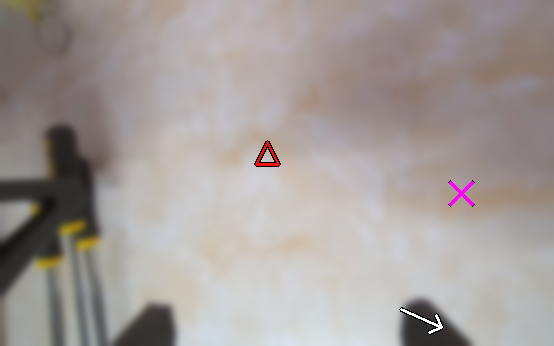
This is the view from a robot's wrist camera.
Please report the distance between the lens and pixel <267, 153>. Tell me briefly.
Somewhere near 18.6 cm.
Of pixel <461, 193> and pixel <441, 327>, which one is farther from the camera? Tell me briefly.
Pixel <461, 193>.
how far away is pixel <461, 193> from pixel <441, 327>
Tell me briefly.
I'd say 8.1 cm.
